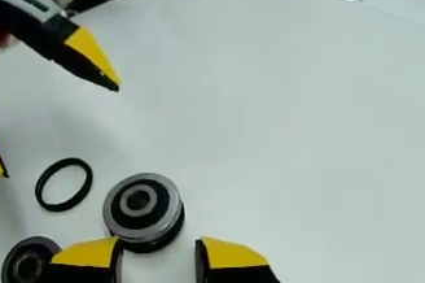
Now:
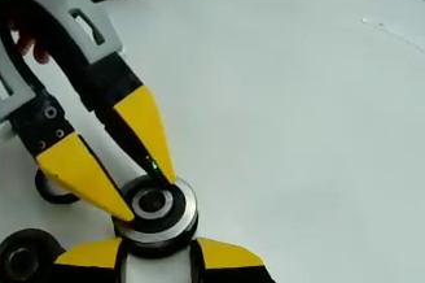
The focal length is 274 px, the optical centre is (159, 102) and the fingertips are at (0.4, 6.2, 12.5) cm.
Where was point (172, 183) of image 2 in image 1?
[156, 180]
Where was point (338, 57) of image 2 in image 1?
[320, 39]
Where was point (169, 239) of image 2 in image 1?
[158, 234]
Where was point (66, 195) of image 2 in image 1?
[64, 202]
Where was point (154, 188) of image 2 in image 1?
[140, 187]
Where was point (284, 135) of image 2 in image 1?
[268, 122]
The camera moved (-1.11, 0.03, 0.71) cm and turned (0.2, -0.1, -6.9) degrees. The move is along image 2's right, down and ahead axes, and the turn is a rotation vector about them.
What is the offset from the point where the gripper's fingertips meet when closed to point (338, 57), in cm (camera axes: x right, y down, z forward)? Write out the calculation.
Same point in image 1: (320, 39)
Lens distortion: too large to triangulate
Estimated depth ≈ 25.6 cm
Right of the camera ≈ 20.1 cm
Down from the camera ≈ -5.0 cm
From the fingertips = (right, down, depth) − fingertips = (20.1, -5.0, 25.6) − (0.4, 6.2, 12.5) = (19.7, -11.2, 13.1) cm
Between the fingers? no
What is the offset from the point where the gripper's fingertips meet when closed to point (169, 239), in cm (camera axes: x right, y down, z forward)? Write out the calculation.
Same point in image 1: (158, 234)
Lens distortion: too large to triangulate
Estimated depth ≈ 11.2 cm
Right of the camera ≈ 0.5 cm
Down from the camera ≈ 6.2 cm
From the fingertips = (right, down, depth) − fingertips = (0.5, 6.2, 11.2) − (0.4, 6.2, 12.5) = (0.1, 0.0, -1.3) cm
Between the fingers? yes
